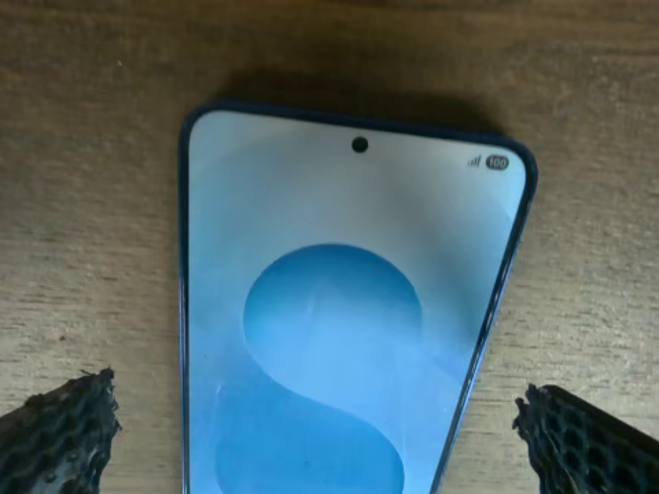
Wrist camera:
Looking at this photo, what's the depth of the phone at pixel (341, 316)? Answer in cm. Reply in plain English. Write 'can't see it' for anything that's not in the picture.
The estimated depth of the phone at pixel (341, 316) from the camera is 10.6 cm.
